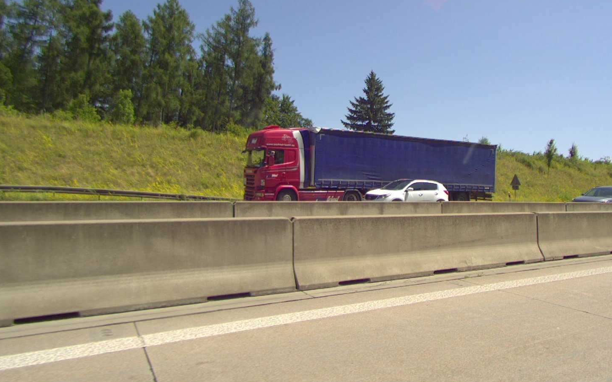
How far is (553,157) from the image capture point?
6056 centimetres

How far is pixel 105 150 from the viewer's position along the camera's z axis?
29193 mm

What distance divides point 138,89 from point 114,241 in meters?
53.1

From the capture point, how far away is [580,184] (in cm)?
5368

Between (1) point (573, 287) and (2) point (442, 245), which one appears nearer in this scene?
(1) point (573, 287)

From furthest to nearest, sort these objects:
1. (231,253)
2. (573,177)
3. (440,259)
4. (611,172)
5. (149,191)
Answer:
(611,172) > (573,177) > (149,191) > (440,259) > (231,253)

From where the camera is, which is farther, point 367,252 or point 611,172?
point 611,172

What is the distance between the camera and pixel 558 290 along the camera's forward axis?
6.10 meters

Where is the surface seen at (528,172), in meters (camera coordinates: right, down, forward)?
(28.22, -2.29, 51.44)

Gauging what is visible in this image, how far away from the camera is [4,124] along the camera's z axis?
28.3 metres

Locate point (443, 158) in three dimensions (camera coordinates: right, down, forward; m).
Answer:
(8.24, -1.84, 24.53)

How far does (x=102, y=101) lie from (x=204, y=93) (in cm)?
2736

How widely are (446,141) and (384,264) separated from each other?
19.5 meters

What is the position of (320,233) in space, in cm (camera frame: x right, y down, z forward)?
(23, 63, 641)

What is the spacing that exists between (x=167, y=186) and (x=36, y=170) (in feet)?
23.7

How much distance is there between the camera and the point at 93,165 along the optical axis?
27.4m

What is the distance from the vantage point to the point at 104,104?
7501 cm

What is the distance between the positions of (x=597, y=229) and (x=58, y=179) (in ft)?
87.4

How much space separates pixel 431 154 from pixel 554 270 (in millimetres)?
17087

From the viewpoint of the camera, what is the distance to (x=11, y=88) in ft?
162

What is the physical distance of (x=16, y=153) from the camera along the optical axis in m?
26.0

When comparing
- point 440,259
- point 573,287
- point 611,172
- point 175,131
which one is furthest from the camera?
point 611,172
